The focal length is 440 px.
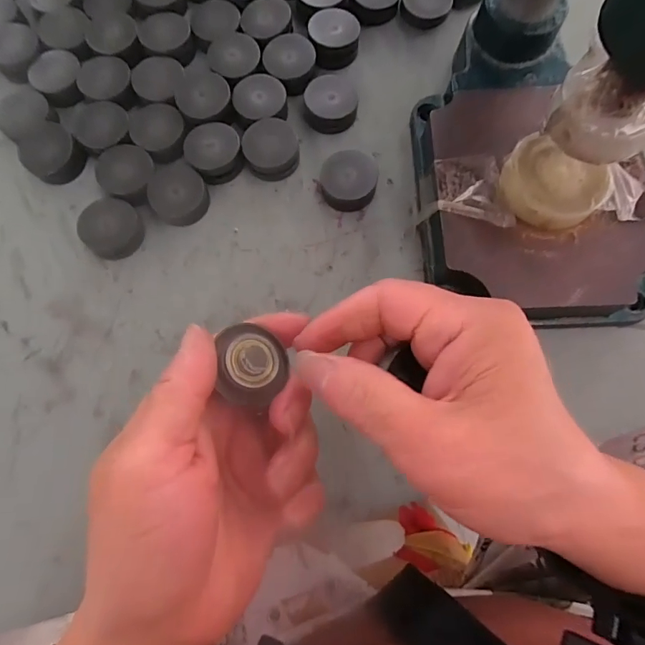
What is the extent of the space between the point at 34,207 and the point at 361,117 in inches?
8.28

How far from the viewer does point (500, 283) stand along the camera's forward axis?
0.221m

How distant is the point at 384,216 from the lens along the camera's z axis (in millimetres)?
260

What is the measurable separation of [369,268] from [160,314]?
12.2cm

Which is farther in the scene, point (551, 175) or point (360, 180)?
point (360, 180)

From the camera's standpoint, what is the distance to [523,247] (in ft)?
0.723

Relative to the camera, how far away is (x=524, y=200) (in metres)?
0.212

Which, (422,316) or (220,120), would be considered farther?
(220,120)

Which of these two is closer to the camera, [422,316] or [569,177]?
[422,316]

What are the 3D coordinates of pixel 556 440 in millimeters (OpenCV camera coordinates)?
(70, 35, 132)

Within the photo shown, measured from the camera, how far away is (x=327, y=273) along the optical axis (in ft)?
0.828

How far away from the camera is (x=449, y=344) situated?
0.144 m

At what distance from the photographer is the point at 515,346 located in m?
0.137

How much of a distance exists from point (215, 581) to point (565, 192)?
0.225 m

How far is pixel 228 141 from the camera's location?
10.19 inches

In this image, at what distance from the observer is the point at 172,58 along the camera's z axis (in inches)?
10.91

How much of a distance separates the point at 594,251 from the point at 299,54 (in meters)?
0.209

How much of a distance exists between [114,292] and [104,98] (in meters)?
0.121

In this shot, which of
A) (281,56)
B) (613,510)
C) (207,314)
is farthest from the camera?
(281,56)

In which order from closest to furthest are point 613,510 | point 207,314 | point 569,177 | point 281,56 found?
point 613,510
point 569,177
point 207,314
point 281,56

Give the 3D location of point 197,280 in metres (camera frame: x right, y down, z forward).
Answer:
(-0.072, -0.024, 0.253)

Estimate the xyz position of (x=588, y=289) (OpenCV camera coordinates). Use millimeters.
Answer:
(130, -16, 215)

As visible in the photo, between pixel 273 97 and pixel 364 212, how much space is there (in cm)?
9.2
